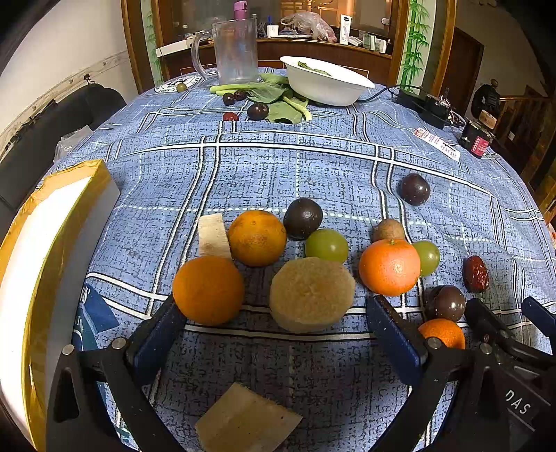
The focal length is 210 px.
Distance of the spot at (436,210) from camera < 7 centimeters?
Nope.
